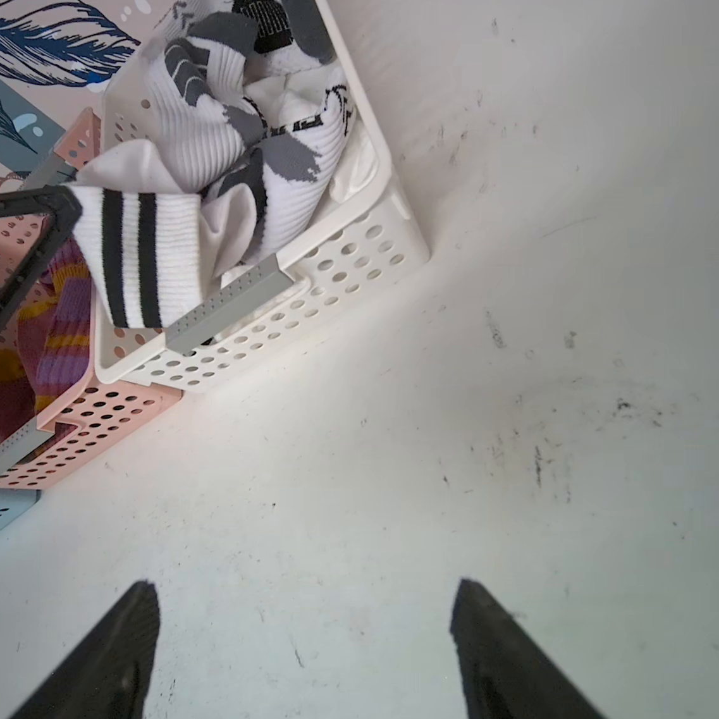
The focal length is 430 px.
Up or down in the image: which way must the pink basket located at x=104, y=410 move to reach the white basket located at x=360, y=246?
up

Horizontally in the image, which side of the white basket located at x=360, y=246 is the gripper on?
left

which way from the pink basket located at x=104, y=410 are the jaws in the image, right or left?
right

